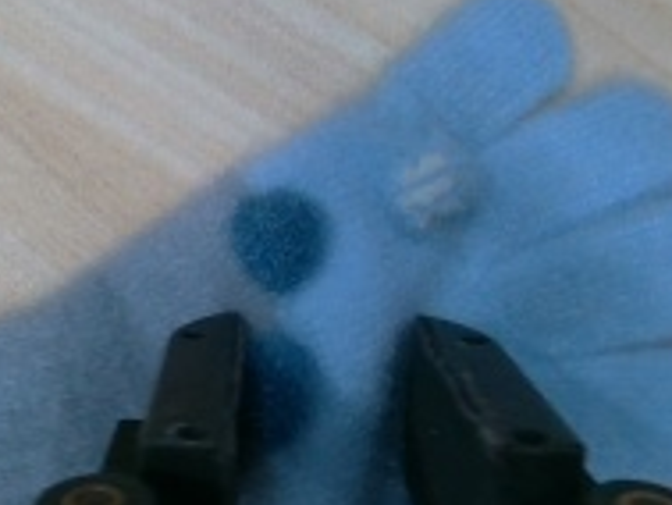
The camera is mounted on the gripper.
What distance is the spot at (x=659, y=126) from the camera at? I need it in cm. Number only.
10.2
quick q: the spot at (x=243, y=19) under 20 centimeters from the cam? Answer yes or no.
yes
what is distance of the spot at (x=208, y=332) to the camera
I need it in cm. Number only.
8.5
